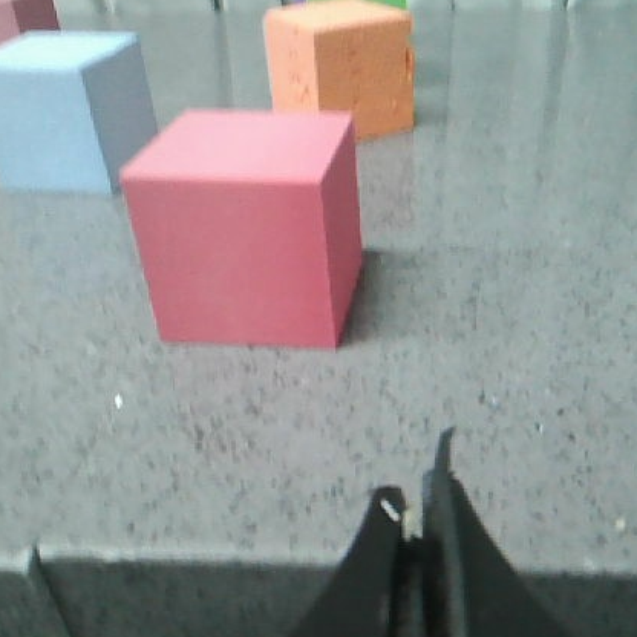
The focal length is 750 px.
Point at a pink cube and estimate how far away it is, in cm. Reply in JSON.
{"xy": [242, 199], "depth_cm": 22.9}
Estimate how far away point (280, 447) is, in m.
0.216
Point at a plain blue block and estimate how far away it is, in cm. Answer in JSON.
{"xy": [62, 101], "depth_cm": 34.9}
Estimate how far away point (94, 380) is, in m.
0.245
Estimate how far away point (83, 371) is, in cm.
24.9
